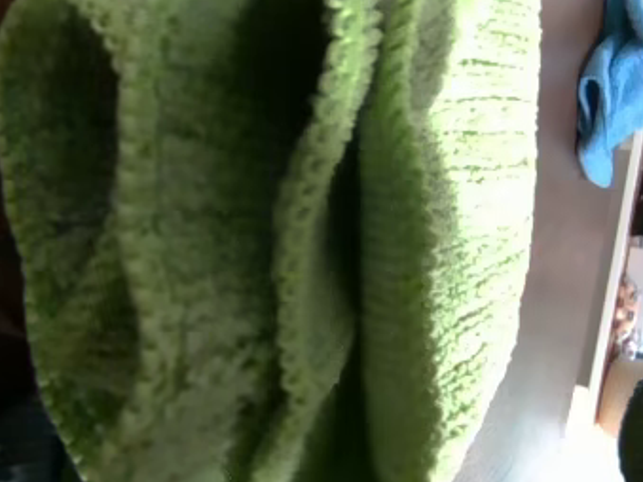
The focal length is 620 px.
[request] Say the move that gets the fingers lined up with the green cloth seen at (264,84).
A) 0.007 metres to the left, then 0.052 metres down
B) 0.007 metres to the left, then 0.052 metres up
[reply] B)
